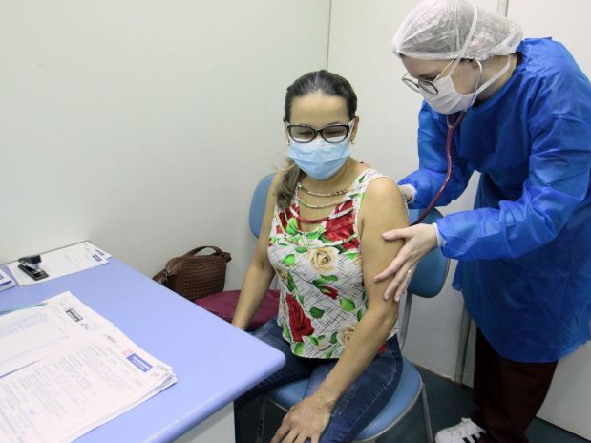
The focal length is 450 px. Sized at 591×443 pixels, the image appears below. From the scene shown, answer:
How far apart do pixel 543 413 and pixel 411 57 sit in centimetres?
158

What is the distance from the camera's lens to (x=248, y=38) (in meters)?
1.79

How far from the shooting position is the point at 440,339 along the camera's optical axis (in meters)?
2.09

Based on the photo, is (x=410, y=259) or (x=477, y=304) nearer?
(x=410, y=259)

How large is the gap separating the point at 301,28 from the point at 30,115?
122 cm

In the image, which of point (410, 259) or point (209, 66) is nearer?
point (410, 259)

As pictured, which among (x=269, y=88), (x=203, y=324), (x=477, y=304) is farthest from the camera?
(x=269, y=88)

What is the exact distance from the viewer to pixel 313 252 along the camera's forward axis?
1.20 m

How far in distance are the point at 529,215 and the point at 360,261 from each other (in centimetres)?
41

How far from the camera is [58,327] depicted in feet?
3.19

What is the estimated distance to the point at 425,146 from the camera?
155cm

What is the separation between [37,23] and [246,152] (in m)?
0.91

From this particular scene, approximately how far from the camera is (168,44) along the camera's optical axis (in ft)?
5.01

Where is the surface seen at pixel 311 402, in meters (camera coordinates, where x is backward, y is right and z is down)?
(-1.12, 0.04, 0.46)

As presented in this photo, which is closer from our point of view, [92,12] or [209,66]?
[92,12]

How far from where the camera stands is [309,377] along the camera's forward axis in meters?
1.27

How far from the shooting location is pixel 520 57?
1.23 meters

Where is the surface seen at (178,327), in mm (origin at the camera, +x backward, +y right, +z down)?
(-1005, -271, 245)

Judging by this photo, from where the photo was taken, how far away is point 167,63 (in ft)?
5.05

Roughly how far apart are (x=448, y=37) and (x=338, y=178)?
43 centimetres

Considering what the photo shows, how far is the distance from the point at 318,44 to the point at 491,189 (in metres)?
1.08

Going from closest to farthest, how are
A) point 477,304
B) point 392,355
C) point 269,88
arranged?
1. point 392,355
2. point 477,304
3. point 269,88

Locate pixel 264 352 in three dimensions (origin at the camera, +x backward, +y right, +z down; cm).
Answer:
(-93, -6, 28)
